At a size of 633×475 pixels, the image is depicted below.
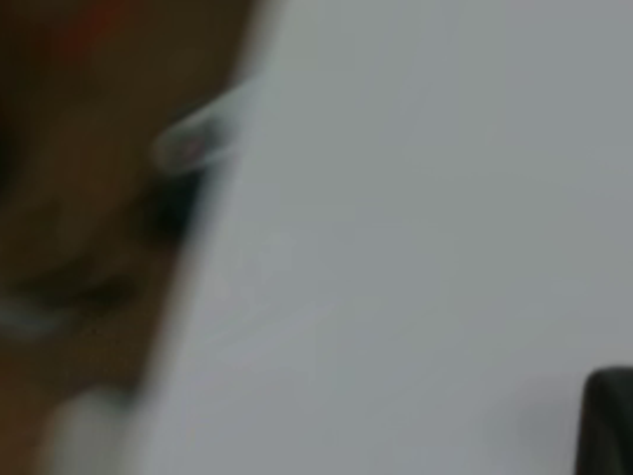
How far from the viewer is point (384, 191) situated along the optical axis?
428 mm

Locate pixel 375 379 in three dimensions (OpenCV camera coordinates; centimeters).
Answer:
(1.7, 4.2, 43.3)

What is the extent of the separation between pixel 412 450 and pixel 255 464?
0.154 feet

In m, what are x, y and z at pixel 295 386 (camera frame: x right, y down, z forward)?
(-0.006, 0.044, 0.434)

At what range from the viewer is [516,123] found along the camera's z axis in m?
0.424

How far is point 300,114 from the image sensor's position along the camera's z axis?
0.428 m

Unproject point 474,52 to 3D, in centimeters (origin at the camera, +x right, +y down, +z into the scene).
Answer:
(4.6, -5.4, 42.3)

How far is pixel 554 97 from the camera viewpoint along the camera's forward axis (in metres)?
0.423

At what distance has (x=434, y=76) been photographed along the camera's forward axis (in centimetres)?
42.5

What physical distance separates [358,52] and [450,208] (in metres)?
0.053

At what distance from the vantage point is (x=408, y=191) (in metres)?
0.428

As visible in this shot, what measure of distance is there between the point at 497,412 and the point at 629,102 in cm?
9.8

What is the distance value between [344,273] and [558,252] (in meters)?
0.062

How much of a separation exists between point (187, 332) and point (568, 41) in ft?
0.465

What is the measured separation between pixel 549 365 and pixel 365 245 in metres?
0.063

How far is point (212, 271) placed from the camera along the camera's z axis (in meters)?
0.433

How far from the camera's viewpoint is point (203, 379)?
436 mm

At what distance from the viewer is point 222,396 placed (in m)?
0.436
